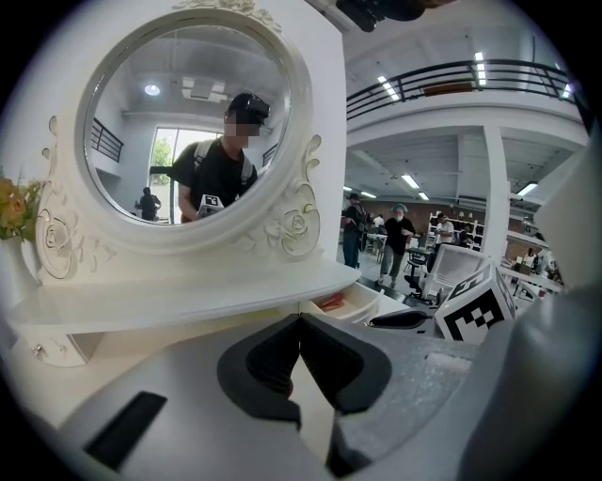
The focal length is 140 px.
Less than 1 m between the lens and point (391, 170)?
No.

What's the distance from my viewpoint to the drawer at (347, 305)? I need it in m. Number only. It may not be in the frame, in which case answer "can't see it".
0.314

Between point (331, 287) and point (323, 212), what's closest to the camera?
point (331, 287)

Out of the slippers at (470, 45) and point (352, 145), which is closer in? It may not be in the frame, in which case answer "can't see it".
can't see it

